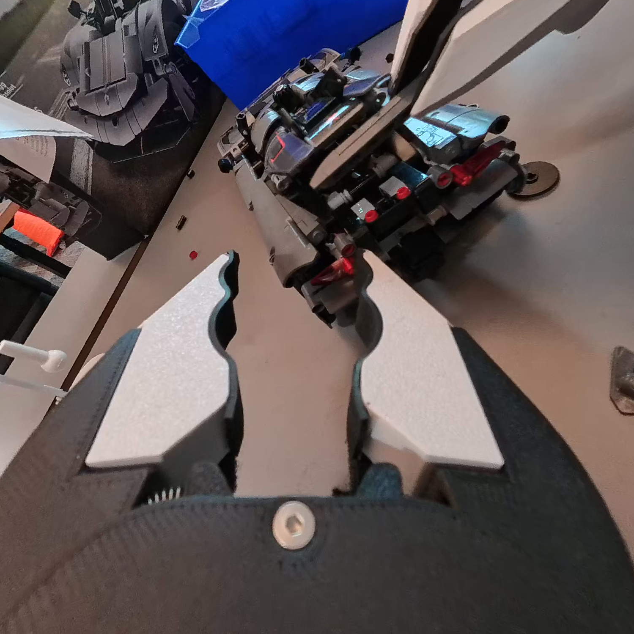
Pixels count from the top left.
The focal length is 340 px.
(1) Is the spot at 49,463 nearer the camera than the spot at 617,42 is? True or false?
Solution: True
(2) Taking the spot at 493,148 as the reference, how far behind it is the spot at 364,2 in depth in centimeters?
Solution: 16.9 cm
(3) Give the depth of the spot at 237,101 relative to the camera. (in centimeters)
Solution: 39.3 cm
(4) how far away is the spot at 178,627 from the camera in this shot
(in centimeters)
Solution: 4.3 cm
